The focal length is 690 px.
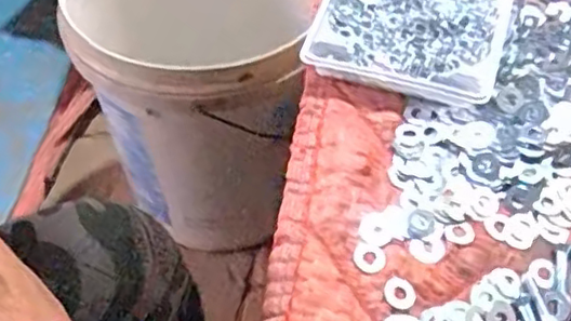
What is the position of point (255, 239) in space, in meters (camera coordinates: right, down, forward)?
(-0.037, 0.104, 0.908)

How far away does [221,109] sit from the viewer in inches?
28.64

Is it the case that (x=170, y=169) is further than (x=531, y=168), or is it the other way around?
(x=170, y=169)

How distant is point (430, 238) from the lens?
0.47 m

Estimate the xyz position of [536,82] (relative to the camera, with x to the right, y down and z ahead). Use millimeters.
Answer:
(197, -61, 528)

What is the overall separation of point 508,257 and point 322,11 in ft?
0.82

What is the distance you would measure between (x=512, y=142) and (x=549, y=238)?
0.08m

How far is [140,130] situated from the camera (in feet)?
2.63

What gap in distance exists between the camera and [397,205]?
48.9 cm

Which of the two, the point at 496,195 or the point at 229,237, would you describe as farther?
the point at 229,237

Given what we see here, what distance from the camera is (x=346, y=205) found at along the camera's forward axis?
48.3 cm

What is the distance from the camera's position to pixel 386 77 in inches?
21.32

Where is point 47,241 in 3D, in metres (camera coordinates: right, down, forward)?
(-0.132, 0.046, 0.396)

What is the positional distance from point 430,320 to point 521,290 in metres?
0.07

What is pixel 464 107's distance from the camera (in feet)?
1.71

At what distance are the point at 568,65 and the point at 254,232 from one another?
481mm

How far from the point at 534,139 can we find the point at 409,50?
0.410 ft

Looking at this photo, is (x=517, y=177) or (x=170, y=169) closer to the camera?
(x=517, y=177)

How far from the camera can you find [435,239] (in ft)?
1.55

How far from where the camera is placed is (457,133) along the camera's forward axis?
0.52 metres

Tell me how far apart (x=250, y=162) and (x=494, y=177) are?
362mm
